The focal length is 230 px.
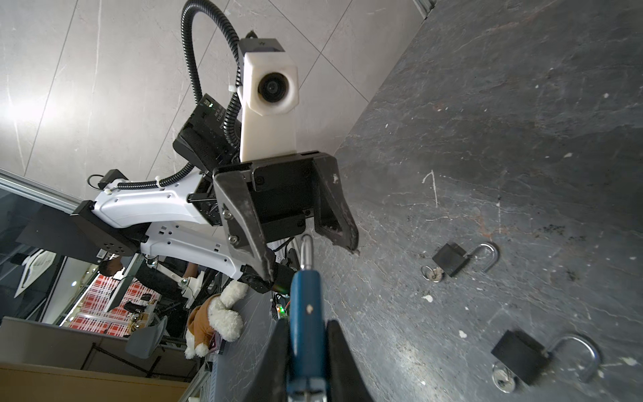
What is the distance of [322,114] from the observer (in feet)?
2.380

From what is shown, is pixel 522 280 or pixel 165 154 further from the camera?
pixel 165 154

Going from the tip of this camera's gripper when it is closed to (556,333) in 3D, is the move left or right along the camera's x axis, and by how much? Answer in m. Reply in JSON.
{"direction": "right", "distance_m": 0.225}

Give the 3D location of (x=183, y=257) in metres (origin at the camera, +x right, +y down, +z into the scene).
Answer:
(-0.253, 0.108, 0.460)

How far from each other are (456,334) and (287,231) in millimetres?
233

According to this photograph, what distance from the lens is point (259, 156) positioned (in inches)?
7.41

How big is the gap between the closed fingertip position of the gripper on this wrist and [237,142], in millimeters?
161

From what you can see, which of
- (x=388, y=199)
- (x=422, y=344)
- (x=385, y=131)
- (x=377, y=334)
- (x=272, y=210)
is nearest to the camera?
(x=272, y=210)

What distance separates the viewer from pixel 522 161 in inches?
10.99

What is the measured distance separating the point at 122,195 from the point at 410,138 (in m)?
0.521

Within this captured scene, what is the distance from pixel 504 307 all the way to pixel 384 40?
0.717 metres

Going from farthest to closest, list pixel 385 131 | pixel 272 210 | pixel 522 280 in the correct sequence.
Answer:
pixel 385 131 > pixel 522 280 > pixel 272 210

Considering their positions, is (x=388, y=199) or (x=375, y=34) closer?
(x=388, y=199)

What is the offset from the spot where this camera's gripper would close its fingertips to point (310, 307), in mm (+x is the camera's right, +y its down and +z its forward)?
(2, -15, -14)

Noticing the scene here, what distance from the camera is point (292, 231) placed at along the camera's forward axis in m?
0.201

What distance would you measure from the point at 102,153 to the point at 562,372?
3.071 feet

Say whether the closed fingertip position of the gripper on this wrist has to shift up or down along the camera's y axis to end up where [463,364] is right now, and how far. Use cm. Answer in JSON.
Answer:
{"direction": "down", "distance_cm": 11.5}

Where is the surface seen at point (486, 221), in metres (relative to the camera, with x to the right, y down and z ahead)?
(0.226, 0.024, 0.284)

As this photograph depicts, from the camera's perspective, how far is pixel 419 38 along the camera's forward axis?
58.7 centimetres

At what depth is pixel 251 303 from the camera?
0.709m

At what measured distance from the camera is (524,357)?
20.4cm

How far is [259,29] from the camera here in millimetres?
597

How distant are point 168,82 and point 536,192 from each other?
0.771 m

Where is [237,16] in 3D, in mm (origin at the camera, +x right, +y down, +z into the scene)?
(-178, -443, 576)

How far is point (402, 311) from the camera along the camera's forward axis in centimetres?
32.1

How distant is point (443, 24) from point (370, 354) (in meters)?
0.669
